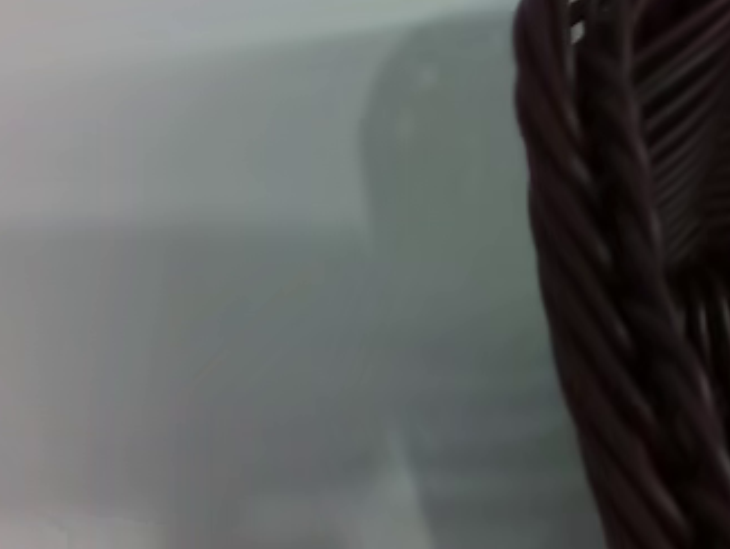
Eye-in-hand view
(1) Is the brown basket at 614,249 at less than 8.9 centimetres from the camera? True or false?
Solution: false
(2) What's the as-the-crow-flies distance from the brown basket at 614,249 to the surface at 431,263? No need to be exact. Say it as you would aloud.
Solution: ten centimetres
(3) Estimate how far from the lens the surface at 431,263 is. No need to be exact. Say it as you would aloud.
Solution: twenty-eight centimetres
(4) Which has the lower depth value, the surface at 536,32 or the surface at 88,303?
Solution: the surface at 536,32
